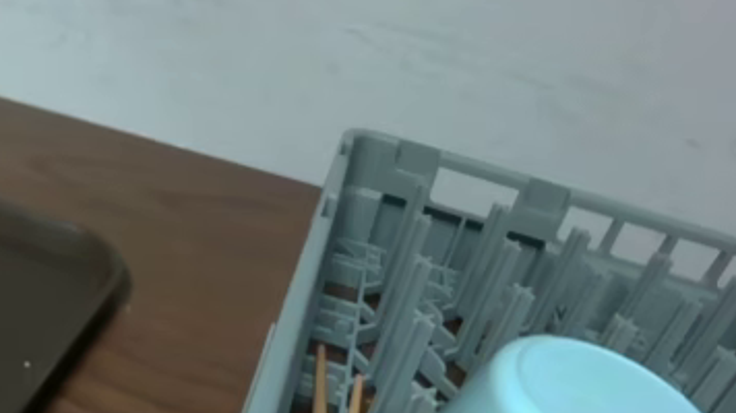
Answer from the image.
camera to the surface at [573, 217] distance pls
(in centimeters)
roughly 58.9 centimetres
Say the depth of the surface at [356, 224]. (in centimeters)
roughly 49.1 centimetres
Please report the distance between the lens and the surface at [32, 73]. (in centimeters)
roughly 57.9 centimetres
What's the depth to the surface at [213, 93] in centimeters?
roughly 58.2 centimetres
